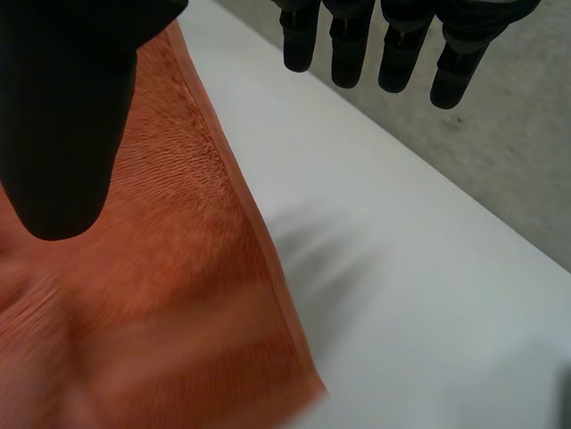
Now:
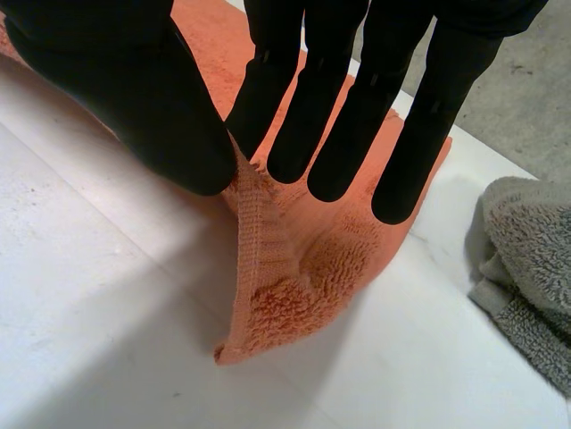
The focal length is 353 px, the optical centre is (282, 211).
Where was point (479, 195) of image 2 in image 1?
[560, 375]
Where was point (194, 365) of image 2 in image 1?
out of view
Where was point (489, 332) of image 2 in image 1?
out of view
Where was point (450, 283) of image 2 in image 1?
out of view
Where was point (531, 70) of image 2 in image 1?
out of view
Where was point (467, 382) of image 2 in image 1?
out of view
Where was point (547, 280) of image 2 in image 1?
out of view
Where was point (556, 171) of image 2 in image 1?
out of view
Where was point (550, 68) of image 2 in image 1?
out of view
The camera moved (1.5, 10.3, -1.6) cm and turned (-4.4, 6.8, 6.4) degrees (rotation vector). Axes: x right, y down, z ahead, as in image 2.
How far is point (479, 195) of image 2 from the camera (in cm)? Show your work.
In image 1: (560, 375)
Lens distortion: small
With the camera's turn undone = (560, 375) rotated by (4.4, -6.8, -6.4) degrees = (504, 306)
Disparity in y = 306 − 195 = 111 px
Pixels from centre = 306 − 211 = 95 px
Depth = (focal length × move down − pixels from centre × move ahead) ÷ disparity = (353 × 10.3 − 95 × (-1.6)) ÷ 111 = (3635.9 − (-152)) ÷ 111 = 3787.9 ÷ 111 = 34.1 cm
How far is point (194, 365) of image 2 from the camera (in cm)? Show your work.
In image 1: out of view, so can't triangulate
Depth by eye ≈ 12.7 cm
